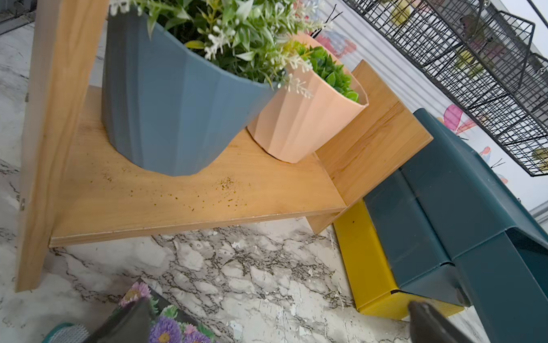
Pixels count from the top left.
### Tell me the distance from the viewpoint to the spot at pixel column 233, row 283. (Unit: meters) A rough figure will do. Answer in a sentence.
The distance from the camera to the spot at pixel column 233, row 283 is 0.31 m.

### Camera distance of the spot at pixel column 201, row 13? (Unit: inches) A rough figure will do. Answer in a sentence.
The spot at pixel column 201, row 13 lies at roughly 6 in from the camera.

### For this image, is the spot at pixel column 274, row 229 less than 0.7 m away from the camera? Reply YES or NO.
YES

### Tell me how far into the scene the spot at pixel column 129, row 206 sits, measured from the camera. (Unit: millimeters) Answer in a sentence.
Along the camera's viewing axis, the spot at pixel column 129, row 206 is 213 mm out.

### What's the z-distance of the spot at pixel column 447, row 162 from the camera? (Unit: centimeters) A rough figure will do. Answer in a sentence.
The depth of the spot at pixel column 447, row 162 is 34 cm.

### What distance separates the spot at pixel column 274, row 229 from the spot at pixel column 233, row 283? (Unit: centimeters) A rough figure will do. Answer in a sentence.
The distance from the spot at pixel column 274, row 229 to the spot at pixel column 233, row 283 is 11 cm.

